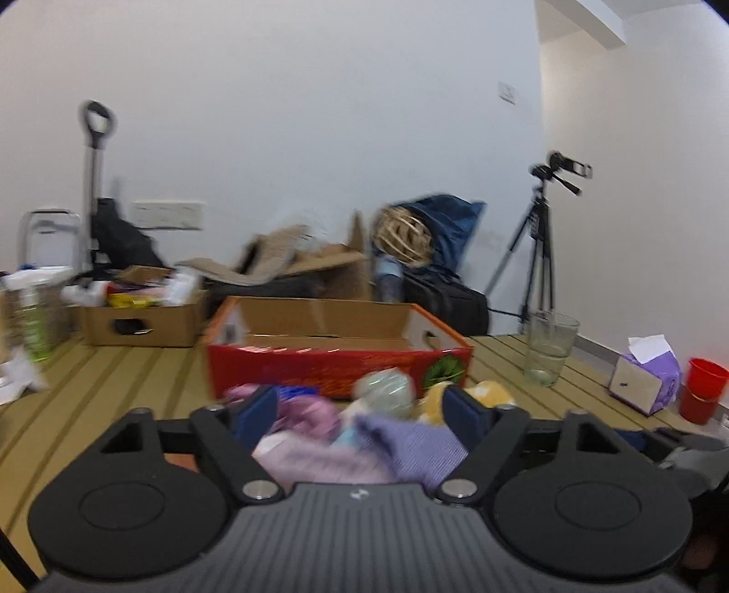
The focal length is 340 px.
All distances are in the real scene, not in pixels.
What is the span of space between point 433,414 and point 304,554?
30.5cm

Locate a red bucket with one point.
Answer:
(703, 389)

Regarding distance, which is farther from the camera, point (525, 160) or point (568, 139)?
point (568, 139)

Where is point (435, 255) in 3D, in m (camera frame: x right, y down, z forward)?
(0.235, -0.161, 1.057)

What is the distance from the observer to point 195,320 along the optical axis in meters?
0.515

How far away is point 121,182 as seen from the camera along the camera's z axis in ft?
2.860

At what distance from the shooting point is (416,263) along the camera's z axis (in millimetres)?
1059

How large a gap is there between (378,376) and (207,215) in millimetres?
906

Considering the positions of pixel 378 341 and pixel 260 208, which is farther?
pixel 260 208

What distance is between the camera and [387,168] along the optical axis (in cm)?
114.1

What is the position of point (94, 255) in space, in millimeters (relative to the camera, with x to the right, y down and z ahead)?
(-720, -137, 702)

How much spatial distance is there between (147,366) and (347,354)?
295mm

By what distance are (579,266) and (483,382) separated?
2275mm

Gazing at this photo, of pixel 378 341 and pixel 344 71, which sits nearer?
pixel 378 341

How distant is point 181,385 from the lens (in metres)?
0.385

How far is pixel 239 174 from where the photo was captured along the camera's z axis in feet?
3.277

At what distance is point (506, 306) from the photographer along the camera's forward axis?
1438mm

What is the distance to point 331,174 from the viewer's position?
42.82 inches
